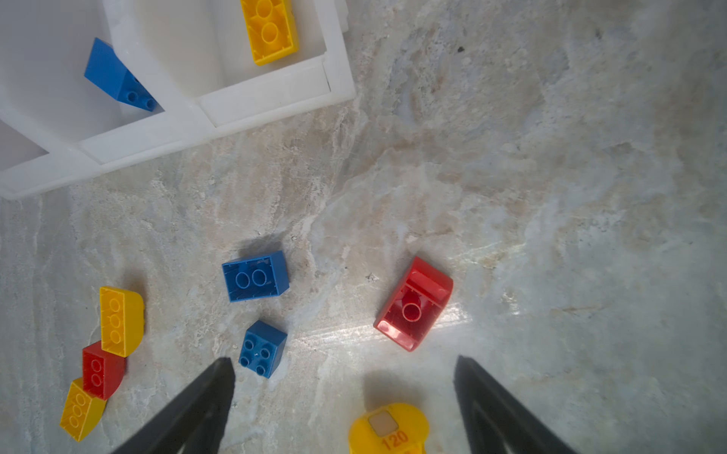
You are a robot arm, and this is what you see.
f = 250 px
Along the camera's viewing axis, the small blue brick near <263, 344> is 219 mm out.
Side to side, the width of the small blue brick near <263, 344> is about 35 mm.
